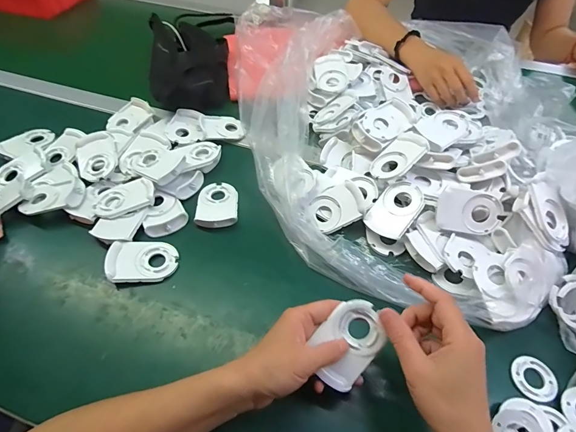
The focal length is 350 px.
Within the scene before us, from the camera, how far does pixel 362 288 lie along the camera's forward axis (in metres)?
0.44

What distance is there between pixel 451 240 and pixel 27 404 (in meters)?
0.51

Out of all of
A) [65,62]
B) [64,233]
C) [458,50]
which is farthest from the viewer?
[65,62]

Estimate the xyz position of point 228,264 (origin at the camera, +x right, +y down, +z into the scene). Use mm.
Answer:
(-78, 63, 455)

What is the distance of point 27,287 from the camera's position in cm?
42.2

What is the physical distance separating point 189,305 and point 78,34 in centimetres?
109.9

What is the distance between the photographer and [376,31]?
77.4cm

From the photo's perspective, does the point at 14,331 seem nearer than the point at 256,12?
Yes

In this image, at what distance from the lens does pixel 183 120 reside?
2.016 feet

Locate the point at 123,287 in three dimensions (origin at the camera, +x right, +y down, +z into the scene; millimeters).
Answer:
(-207, 90, 437)

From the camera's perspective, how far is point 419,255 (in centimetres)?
44.3

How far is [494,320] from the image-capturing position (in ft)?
1.29

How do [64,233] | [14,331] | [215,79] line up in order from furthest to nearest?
1. [215,79]
2. [64,233]
3. [14,331]

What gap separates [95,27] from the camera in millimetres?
1106

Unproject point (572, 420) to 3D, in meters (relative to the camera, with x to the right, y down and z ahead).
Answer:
(0.282, 0.203, 0.349)

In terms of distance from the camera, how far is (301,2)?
155.8 centimetres

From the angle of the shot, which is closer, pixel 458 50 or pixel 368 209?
pixel 368 209

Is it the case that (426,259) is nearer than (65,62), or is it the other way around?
(426,259)

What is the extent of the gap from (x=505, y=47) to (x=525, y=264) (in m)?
0.52

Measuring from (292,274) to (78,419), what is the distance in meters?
0.26

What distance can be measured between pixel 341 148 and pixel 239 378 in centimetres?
38.5

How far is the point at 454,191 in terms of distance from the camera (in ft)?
1.47

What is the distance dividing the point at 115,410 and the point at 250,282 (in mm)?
193
